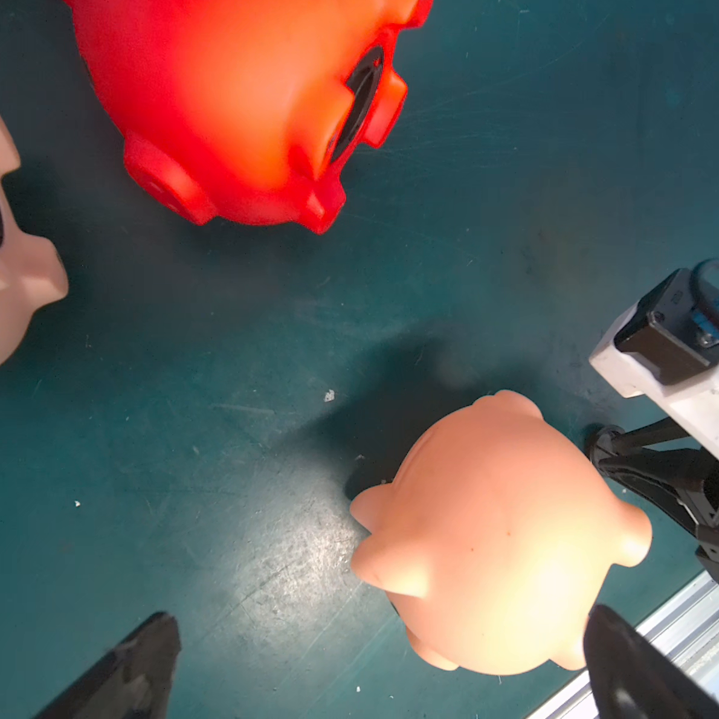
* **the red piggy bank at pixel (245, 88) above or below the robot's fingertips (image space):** Above
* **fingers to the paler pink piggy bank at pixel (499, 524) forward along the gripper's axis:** 45 millimeters
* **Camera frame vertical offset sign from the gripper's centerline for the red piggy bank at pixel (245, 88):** Up
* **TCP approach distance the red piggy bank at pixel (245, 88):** 78 millimeters
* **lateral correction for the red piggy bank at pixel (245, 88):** 39 millimeters left
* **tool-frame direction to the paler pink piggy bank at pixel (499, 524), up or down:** Down
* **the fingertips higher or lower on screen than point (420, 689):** Higher
